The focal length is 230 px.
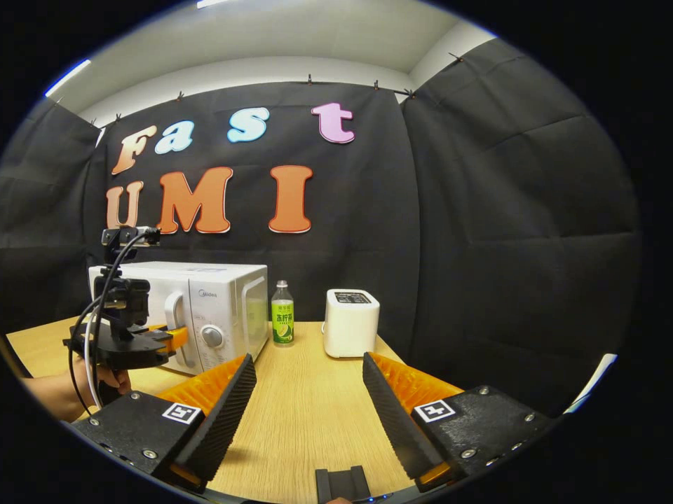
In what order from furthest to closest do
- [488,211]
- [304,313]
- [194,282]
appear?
[304,313]
[488,211]
[194,282]

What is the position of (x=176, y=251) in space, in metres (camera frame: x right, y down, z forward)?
(-0.663, -0.006, 0.755)

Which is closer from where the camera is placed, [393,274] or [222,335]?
[222,335]

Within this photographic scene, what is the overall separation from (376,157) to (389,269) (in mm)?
546

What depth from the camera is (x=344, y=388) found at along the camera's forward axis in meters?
0.378

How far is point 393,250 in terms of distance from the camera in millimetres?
888

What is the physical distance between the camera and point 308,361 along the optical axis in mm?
498

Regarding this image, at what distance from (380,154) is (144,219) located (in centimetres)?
112.3

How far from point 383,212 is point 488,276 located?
1.643 ft

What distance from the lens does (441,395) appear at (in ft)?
0.276

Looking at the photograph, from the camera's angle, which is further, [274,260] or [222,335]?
[274,260]

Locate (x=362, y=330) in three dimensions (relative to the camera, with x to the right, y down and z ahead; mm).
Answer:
(65, 210, 502)

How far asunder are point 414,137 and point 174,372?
135.8cm

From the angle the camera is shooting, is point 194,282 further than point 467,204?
No

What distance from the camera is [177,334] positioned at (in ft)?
0.914

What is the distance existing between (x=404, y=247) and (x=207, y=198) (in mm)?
838

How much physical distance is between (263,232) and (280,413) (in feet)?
2.299

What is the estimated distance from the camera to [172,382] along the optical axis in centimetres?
29.3

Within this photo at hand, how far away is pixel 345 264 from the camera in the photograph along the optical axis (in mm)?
868

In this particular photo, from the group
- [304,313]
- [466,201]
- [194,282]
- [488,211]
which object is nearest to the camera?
[194,282]

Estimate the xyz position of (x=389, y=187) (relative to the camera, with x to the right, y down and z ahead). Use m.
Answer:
(0.229, -0.305, 0.889)

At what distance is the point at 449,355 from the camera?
0.693 meters

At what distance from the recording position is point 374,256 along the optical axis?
2.890 feet
